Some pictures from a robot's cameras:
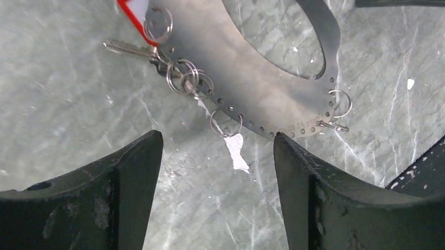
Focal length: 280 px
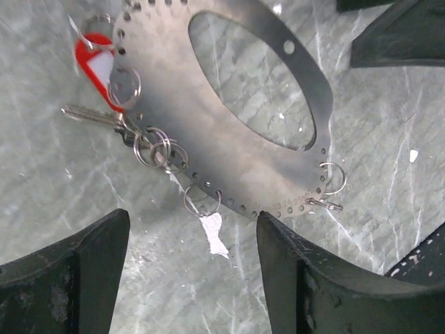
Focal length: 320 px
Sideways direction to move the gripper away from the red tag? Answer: Right
